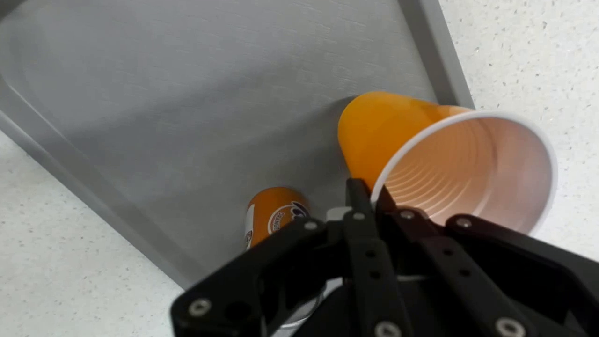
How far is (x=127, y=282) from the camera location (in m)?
0.34

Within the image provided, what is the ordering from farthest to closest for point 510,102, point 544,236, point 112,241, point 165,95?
point 544,236 > point 112,241 > point 510,102 > point 165,95

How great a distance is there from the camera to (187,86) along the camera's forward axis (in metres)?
0.25

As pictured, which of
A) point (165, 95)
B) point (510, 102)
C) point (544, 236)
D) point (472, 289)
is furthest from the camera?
point (544, 236)

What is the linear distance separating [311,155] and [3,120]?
0.736ft

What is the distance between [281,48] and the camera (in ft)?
0.81

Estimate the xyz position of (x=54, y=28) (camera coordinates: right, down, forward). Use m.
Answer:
(-0.166, -0.091, 0.229)

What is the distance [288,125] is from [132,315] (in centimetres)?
26.8

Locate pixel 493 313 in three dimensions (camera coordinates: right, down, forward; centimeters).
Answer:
(4.1, 3.2, 7.3)

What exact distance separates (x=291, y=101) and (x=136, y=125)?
12.1 cm

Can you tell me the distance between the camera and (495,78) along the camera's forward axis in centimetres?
27.8

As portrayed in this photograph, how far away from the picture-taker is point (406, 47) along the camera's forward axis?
257 millimetres

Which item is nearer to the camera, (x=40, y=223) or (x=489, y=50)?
(x=489, y=50)

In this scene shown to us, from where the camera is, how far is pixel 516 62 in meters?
0.27

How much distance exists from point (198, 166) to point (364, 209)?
0.19 metres

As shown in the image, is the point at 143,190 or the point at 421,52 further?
the point at 143,190

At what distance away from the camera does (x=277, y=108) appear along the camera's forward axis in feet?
0.88

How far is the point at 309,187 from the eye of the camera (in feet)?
1.00

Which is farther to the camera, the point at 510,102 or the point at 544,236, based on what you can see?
the point at 544,236

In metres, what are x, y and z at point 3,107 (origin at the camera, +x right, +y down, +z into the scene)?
(-0.208, -0.040, 0.238)

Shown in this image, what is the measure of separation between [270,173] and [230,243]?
8.5 cm

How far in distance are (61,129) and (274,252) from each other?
23.9 cm

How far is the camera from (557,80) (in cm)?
28.5
